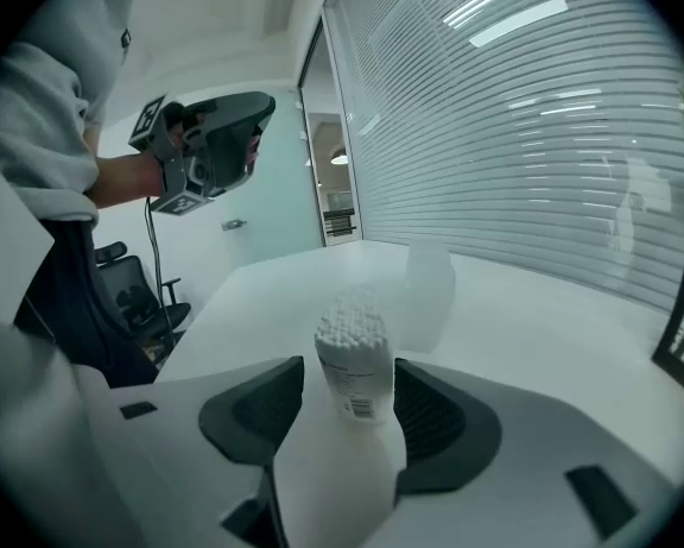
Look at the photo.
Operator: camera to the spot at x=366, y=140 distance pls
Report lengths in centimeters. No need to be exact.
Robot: Approx. 66 centimeters
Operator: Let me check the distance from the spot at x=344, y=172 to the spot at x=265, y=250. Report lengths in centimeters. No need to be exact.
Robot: Approx. 122 centimeters
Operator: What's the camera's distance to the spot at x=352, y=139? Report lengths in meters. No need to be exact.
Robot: Approx. 0.75 meters
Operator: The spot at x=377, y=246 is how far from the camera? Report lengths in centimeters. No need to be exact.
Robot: Approx. 69 centimeters
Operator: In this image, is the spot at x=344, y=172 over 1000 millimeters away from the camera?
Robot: Yes
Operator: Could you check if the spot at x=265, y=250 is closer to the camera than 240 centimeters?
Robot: Yes
